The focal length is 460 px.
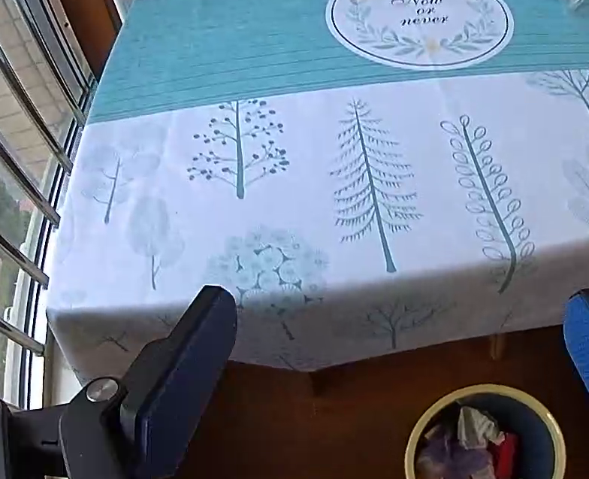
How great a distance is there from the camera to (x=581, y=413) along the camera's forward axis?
0.748m

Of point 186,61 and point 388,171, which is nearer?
point 388,171

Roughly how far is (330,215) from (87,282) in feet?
0.637

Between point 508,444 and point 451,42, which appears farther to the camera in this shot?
point 508,444

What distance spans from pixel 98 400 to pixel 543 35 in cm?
49.7

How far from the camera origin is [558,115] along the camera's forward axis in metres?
0.343

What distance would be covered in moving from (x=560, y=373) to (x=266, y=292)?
768 mm

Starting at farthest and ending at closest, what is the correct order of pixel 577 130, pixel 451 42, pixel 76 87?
1. pixel 76 87
2. pixel 451 42
3. pixel 577 130

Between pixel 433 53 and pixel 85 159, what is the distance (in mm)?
344

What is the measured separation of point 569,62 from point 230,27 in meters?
0.360

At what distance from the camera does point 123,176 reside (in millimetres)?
376

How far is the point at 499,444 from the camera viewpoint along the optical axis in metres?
0.655

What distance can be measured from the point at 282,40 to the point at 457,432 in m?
0.630

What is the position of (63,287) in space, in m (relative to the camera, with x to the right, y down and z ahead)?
(-0.184, 0.043, 0.334)

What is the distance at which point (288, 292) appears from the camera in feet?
1.016

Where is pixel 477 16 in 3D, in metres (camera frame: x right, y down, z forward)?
(0.190, -0.237, 0.425)

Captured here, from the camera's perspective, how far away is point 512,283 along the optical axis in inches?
12.42

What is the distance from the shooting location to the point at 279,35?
1.452 ft

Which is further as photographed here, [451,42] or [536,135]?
[451,42]

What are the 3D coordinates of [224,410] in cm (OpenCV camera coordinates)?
(-15.0, 33.7, 86.9)

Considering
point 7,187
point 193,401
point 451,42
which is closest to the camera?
point 193,401

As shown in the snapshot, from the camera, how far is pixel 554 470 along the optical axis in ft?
1.735

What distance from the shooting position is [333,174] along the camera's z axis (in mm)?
347
